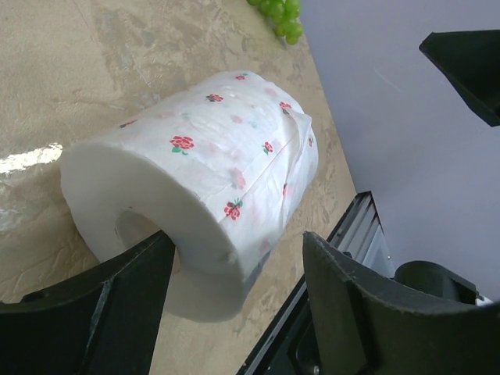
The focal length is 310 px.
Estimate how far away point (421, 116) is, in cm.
51.0
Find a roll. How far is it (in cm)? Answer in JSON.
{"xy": [212, 167], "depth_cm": 11.6}
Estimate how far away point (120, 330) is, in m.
0.087
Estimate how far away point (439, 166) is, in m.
0.525
